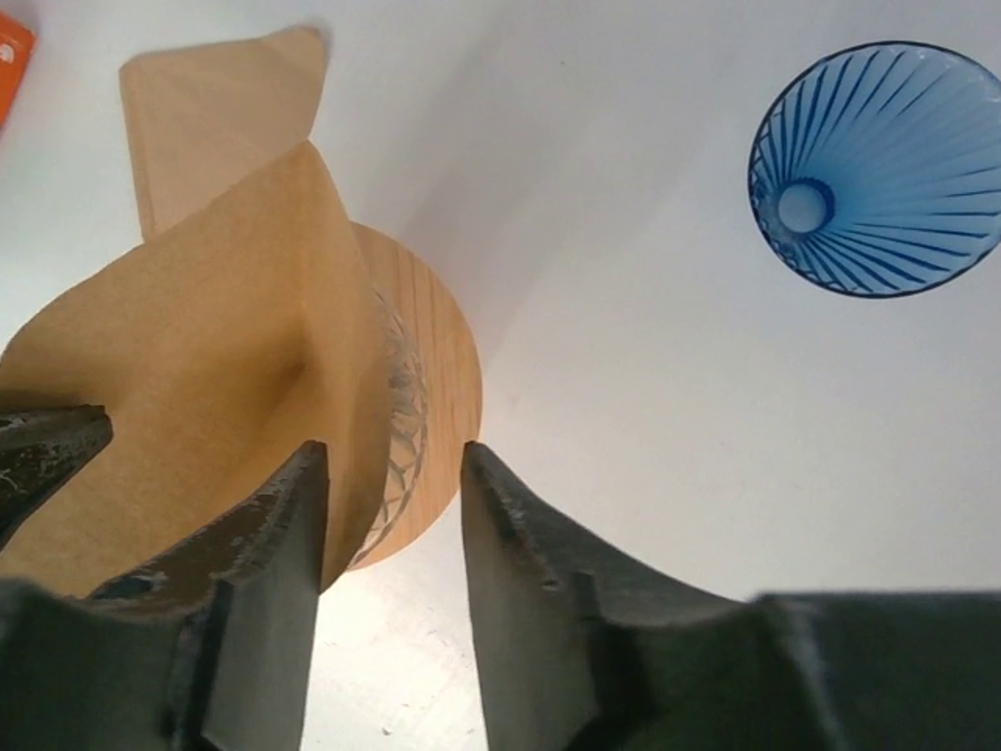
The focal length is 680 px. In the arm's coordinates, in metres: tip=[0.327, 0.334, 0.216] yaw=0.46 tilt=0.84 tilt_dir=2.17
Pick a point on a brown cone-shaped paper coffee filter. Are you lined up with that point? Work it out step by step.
Brown cone-shaped paper coffee filter: pixel (218, 335)
Spot straight below the gripper: (426, 417)
Error right in the picture ≈ -0.045 m
Error up in the picture ≈ 0.026 m
Picture right, in the arm's axes = (cos(yaw), sin(yaw)) = (cos(0.46), sin(0.46)) = (0.896, 0.444)
Picture up, in the arm's axes = (-sin(yaw), cos(yaw)) = (-0.444, 0.896)
Move = error right × picture right + error up × picture up = -0.045 × (0.896, 0.444) + 0.026 × (-0.444, 0.896) = (-0.052, 0.003) m
Target = tip + move = (0.327, 0.334) + (-0.052, 0.003) = (0.275, 0.337) m
Distance to move = √((-0.052)² + 0.003²) = 0.052 m
Lined up (within 0.02 m)? 0.052 ≥ 0.02, so no
